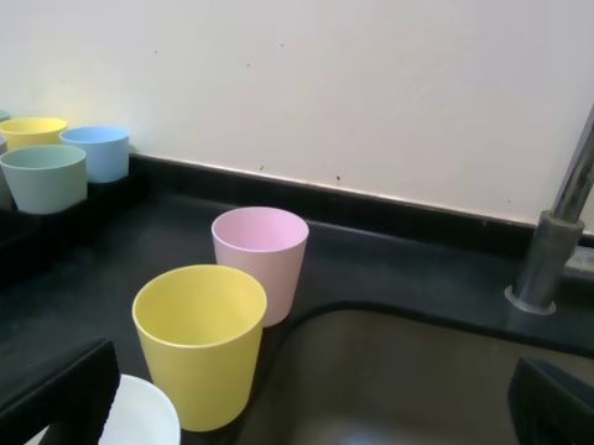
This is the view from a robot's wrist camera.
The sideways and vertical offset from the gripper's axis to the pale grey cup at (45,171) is 26 cm to the left and 6 cm down.
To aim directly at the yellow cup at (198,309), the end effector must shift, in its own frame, down.
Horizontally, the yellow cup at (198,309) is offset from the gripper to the left.
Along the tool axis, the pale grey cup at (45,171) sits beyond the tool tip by 29 cm.
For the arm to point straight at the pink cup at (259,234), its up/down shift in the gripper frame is 10 cm down.
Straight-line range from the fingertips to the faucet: 35 cm.
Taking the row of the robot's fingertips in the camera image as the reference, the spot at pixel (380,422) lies below it.
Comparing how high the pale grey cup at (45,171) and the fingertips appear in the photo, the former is higher.
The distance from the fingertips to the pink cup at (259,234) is 26 cm.
